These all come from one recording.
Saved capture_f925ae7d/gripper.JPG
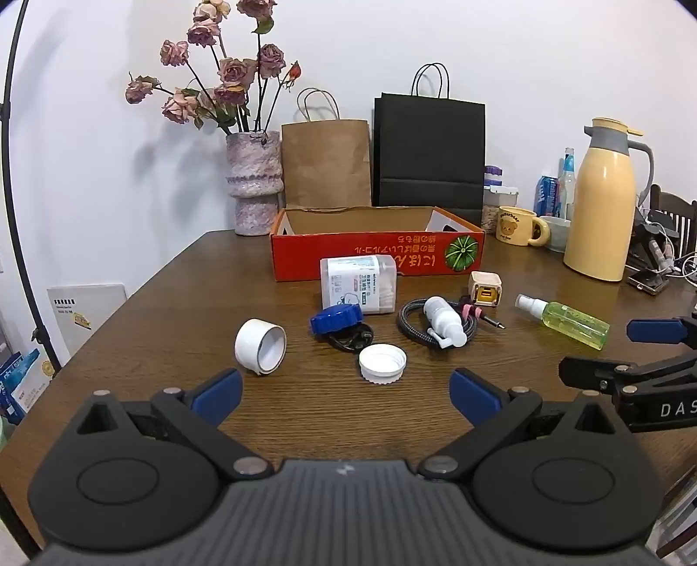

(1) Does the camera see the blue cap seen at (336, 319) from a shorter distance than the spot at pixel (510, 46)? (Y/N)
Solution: Y
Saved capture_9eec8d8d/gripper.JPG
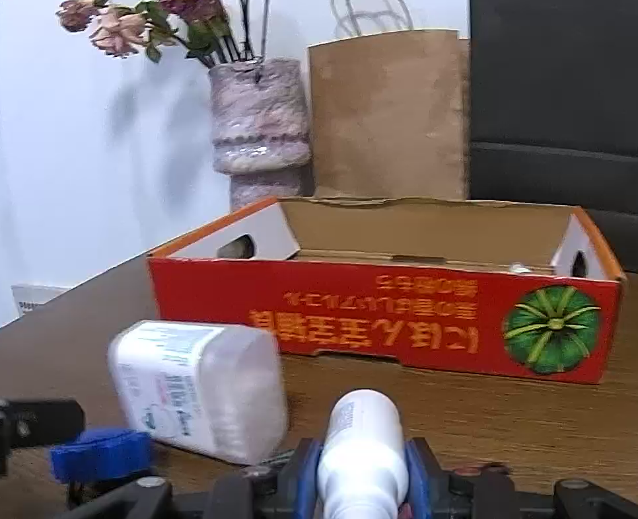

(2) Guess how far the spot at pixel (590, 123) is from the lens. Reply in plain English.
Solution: The photo places the spot at pixel (590, 123) at a depth of 45.1 cm.
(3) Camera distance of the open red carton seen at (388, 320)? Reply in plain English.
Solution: The distance between the lens and the open red carton seen at (388, 320) is 30.6 cm.
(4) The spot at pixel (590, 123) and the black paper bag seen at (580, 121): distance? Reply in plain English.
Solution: The vector from the spot at pixel (590, 123) to the black paper bag seen at (580, 121) has a length of 1.2 cm.
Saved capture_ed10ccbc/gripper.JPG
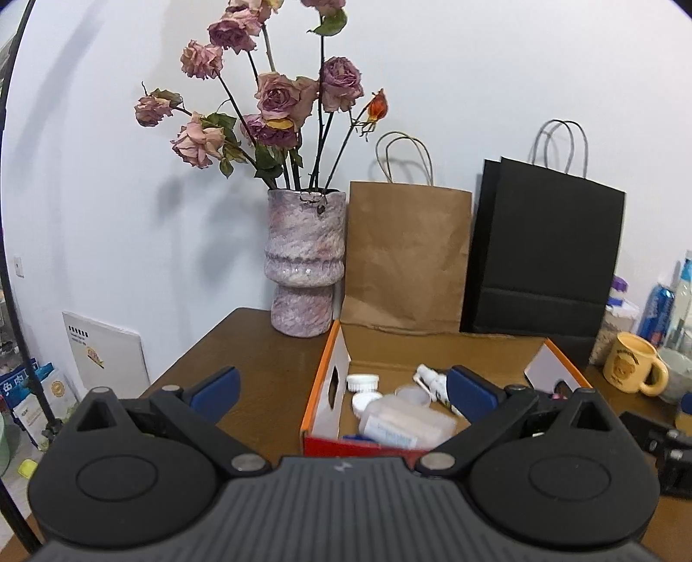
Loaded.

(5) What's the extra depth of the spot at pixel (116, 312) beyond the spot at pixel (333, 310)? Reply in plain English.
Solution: Along the viewing axis, the spot at pixel (116, 312) lies beyond the spot at pixel (333, 310) by 15.4 cm.
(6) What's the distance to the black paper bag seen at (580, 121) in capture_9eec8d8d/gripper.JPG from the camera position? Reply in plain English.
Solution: The distance between the lens and the black paper bag seen at (580, 121) in capture_9eec8d8d/gripper.JPG is 45.7 cm.
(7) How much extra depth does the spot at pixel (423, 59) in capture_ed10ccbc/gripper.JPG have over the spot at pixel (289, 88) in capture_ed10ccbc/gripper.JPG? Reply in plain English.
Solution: The distance from the camera to the spot at pixel (423, 59) in capture_ed10ccbc/gripper.JPG exceeds that to the spot at pixel (289, 88) in capture_ed10ccbc/gripper.JPG by 14.4 cm.
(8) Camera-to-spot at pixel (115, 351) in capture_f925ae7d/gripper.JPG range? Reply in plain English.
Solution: The distance between the camera and the spot at pixel (115, 351) in capture_f925ae7d/gripper.JPG comes out to 30.1 cm.
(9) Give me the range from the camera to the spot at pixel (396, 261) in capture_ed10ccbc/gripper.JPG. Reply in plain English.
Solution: Along the camera's viewing axis, the spot at pixel (396, 261) in capture_ed10ccbc/gripper.JPG is 53.0 cm out.
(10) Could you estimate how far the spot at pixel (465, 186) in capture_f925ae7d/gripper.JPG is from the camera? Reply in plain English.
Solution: The photo places the spot at pixel (465, 186) in capture_f925ae7d/gripper.JPG at a depth of 71.0 cm.
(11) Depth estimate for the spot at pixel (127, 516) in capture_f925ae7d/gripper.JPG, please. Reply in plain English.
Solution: The depth of the spot at pixel (127, 516) in capture_f925ae7d/gripper.JPG is 3.6 cm.
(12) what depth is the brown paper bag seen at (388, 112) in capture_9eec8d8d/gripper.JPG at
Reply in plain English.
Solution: From the lens, the brown paper bag seen at (388, 112) in capture_9eec8d8d/gripper.JPG is about 59.4 cm away.
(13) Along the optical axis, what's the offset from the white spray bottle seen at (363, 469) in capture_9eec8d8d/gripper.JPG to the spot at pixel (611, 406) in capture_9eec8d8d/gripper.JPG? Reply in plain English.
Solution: Taking the white spray bottle seen at (363, 469) in capture_9eec8d8d/gripper.JPG as the reference, the spot at pixel (611, 406) in capture_9eec8d8d/gripper.JPG is farther away by 13.7 cm.
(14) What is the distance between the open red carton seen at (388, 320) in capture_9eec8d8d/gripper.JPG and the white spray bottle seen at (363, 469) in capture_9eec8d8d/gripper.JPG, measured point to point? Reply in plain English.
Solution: A straight line from the open red carton seen at (388, 320) in capture_9eec8d8d/gripper.JPG to the white spray bottle seen at (363, 469) in capture_9eec8d8d/gripper.JPG would be 20.1 cm long.
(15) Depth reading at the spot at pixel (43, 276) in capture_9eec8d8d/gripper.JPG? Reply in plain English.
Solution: The spot at pixel (43, 276) in capture_9eec8d8d/gripper.JPG is at a depth of 113.0 cm.
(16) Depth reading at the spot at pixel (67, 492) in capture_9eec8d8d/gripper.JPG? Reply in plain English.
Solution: Seen from the camera, the spot at pixel (67, 492) in capture_9eec8d8d/gripper.JPG lies at a depth of 21.7 cm.
